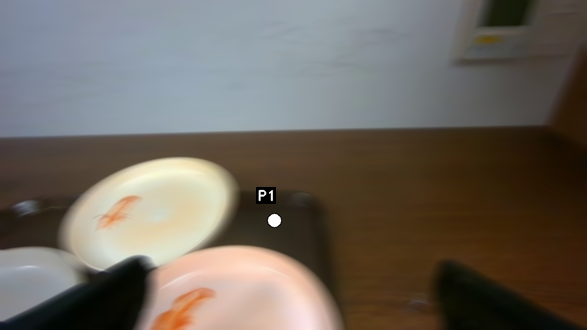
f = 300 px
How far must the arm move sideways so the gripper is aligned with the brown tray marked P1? 2.2 cm left
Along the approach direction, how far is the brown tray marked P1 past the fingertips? 23.9 cm
